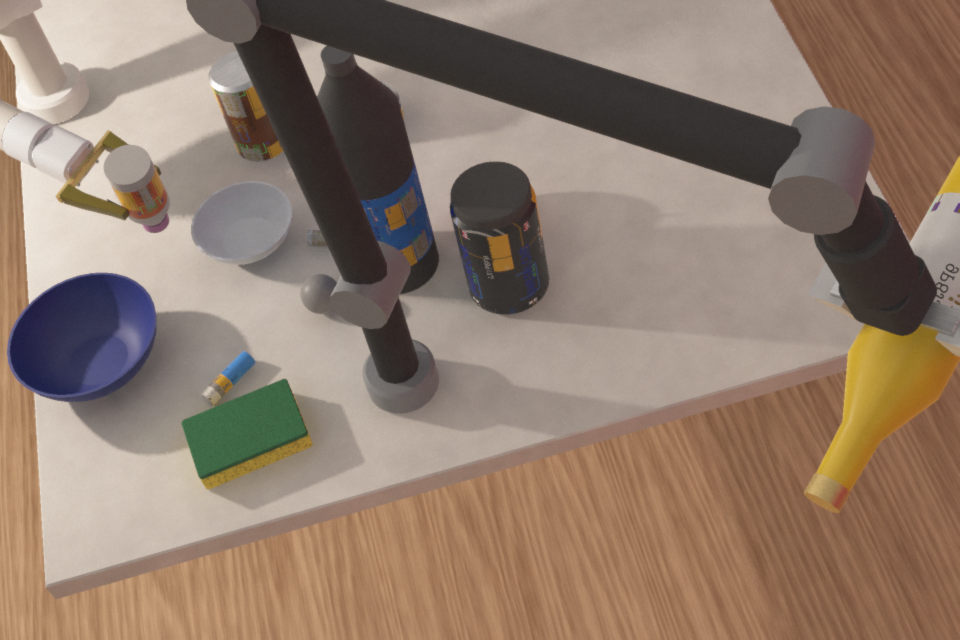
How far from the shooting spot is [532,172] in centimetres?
158.9

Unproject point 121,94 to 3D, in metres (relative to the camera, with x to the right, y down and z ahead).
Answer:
(-0.450, -0.283, 1.765)

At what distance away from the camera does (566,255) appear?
4.957ft

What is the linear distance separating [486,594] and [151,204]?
1041 millimetres

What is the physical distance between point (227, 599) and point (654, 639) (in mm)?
709

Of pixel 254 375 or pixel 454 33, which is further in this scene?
pixel 254 375

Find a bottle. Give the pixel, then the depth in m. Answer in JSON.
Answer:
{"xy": [138, 187], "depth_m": 1.446}

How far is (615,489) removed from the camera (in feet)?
7.731

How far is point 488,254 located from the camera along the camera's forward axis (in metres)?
1.389

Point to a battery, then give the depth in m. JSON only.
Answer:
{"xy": [227, 378], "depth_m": 1.456}

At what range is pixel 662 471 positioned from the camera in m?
2.364

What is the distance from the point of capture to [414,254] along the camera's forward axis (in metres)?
1.472

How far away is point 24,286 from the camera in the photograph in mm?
2817

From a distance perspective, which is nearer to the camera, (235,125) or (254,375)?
(254,375)

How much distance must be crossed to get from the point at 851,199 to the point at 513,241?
1.758 ft

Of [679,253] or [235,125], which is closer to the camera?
[679,253]

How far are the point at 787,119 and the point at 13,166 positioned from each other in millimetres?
1983

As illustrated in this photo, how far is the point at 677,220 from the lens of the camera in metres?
1.518

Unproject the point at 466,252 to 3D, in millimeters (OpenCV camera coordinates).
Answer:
(-14, -68, 1407)
